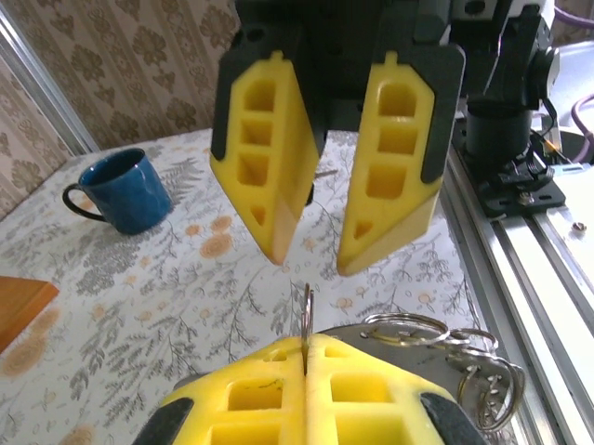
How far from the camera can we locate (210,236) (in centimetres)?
44.2

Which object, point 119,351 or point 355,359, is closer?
point 355,359

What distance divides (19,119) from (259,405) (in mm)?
857

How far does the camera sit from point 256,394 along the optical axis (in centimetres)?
7.3

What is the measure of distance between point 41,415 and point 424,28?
1.292 feet

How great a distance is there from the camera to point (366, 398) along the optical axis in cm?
7.3

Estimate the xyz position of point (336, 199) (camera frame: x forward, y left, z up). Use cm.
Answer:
(43.4, -4.8, 2.8)

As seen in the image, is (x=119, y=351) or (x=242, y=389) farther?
(x=119, y=351)

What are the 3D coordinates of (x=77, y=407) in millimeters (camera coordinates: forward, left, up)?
(304, 185, -156)

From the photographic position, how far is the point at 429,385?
6.6cm

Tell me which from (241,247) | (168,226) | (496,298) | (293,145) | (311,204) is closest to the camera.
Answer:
(293,145)

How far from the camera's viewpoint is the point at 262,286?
0.357 metres

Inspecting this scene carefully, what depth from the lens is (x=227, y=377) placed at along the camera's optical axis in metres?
0.071

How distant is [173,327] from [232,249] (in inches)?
4.20

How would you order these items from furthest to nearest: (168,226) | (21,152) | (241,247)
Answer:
(21,152)
(168,226)
(241,247)

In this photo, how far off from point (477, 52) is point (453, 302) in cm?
21.5

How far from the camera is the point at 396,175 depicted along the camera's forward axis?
106mm

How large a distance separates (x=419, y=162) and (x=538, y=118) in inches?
17.63

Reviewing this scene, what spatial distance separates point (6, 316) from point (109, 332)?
0.438 feet

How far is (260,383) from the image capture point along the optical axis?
0.072 m

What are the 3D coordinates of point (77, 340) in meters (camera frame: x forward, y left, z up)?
(0.364, 0.222, -0.119)

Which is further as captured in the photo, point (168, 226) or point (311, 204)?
point (168, 226)

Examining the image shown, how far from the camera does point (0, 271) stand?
502mm
